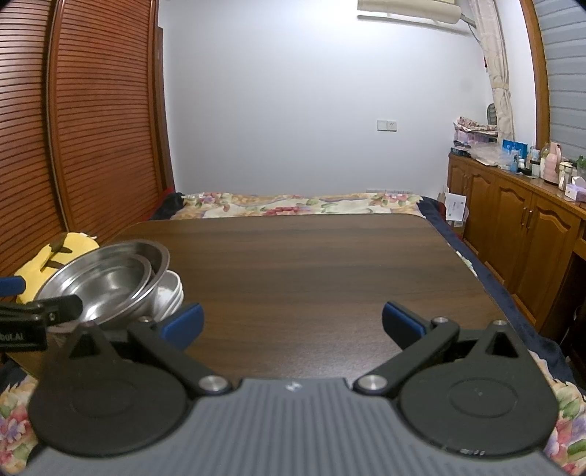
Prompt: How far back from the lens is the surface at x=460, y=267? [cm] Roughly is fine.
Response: Maybe 34 centimetres.

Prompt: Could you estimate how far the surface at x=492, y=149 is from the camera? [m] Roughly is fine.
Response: That's 1.55 metres.

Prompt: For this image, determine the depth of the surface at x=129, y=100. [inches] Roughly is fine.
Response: It's 40 inches away.

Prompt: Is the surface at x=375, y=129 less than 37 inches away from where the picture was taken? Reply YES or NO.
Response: NO

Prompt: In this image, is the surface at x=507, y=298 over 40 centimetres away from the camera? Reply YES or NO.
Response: YES

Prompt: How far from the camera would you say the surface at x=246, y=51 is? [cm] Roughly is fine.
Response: Approximately 186 centimetres.

